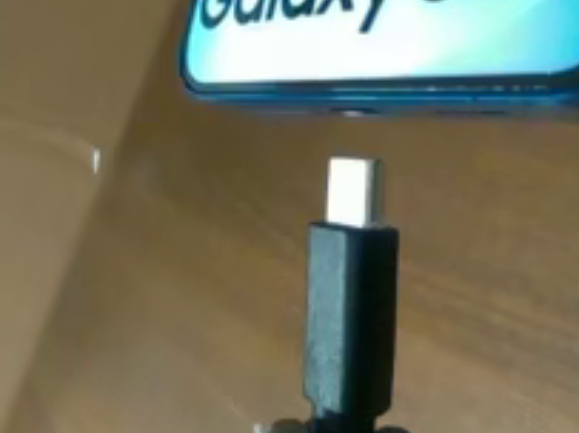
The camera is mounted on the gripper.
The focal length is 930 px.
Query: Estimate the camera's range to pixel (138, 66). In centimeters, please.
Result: ~87.9 cm
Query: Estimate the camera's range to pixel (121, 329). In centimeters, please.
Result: ~76.4 cm
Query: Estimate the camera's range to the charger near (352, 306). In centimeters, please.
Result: ~9.6 cm
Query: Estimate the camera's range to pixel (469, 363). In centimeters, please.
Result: ~44.1 cm
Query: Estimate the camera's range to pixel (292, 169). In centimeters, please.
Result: ~62.6 cm
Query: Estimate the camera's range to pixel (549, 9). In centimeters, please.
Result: ~7.1 cm
